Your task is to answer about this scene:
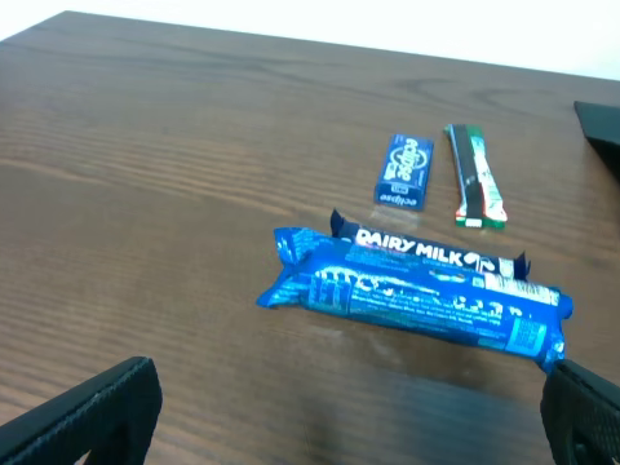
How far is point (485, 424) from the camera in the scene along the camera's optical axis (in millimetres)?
217

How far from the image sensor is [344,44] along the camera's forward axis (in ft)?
1.930

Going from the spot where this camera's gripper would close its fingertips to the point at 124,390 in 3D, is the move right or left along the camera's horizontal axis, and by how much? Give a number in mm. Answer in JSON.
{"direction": "left", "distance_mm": 44}

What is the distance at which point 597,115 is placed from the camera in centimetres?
44.4

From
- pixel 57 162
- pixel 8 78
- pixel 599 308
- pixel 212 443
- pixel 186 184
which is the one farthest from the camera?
pixel 8 78

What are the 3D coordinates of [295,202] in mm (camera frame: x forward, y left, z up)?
(350, 11, 25)

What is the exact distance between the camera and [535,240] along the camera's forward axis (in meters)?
0.313

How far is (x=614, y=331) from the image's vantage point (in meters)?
0.254

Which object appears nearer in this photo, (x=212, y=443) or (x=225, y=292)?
(x=212, y=443)

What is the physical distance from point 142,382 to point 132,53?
573mm

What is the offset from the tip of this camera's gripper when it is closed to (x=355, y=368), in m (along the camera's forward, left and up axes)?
(0.148, -0.019, -0.046)

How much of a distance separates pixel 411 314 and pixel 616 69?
1.694 feet

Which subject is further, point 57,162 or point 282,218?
point 57,162

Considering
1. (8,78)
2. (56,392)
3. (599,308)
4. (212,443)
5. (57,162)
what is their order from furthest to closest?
(8,78) > (57,162) > (599,308) > (56,392) > (212,443)

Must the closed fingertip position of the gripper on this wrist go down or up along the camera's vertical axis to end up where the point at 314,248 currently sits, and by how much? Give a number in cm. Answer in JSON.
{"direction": "up", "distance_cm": 2.4}

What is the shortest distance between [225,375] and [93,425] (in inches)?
6.89

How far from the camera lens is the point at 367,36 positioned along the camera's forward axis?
581 mm

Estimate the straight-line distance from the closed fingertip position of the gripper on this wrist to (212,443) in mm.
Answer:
154

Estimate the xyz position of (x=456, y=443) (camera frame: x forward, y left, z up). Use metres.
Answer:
(0.211, -0.076, -0.110)

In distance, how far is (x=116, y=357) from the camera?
0.836 ft

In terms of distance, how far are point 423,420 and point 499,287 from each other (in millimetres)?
85

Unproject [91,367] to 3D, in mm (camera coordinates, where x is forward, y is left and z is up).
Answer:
(251, 125, -77)

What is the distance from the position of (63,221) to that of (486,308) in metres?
0.313

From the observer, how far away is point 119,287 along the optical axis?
292mm

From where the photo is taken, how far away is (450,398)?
228mm

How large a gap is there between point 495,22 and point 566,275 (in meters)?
0.389

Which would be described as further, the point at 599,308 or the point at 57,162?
the point at 57,162
